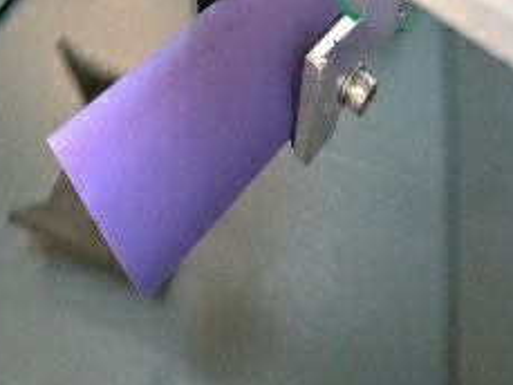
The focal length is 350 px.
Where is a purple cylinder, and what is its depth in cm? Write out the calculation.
Pixel: (157, 157)
Edges: (94, 219), (315, 39)
Span in the image = √((315 - 94)² + (219 - 39)²) = 285 px
True span ≈ 8.5 cm
Distance = focal length × true span / span in the image = 350 × 8.5 / 285 = 10.4 cm
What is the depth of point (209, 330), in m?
0.250
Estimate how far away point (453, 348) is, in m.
0.241
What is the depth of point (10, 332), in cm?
25.3
